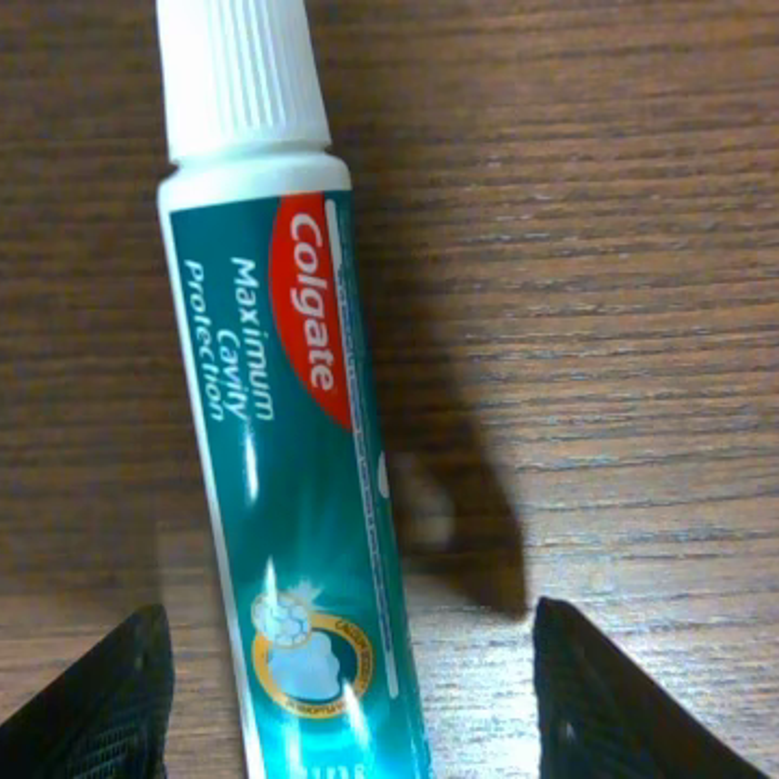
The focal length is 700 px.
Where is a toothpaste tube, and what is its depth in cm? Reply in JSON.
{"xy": [280, 412], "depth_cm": 7.5}
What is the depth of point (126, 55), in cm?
9.0
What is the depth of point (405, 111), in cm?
9.2
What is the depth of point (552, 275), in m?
0.096
